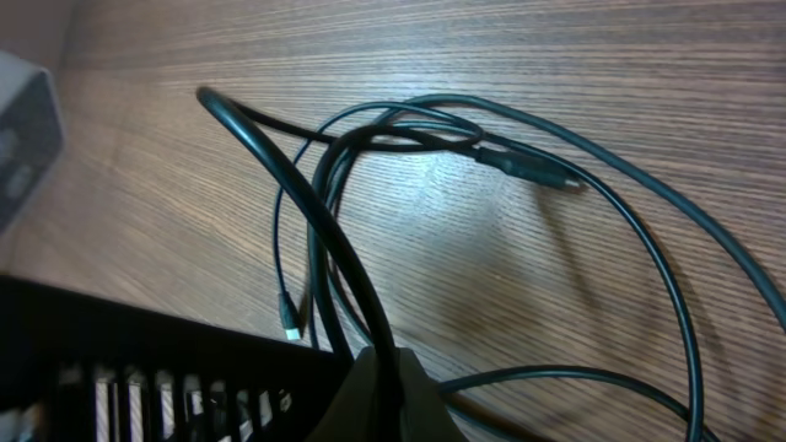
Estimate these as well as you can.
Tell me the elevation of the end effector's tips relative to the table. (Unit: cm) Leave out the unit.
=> 8.5
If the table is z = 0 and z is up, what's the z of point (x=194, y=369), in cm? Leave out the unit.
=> 12.1
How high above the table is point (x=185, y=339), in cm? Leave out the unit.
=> 12.2
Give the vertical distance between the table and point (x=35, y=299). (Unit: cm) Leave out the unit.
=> 14.5
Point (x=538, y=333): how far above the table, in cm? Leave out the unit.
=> 0.0
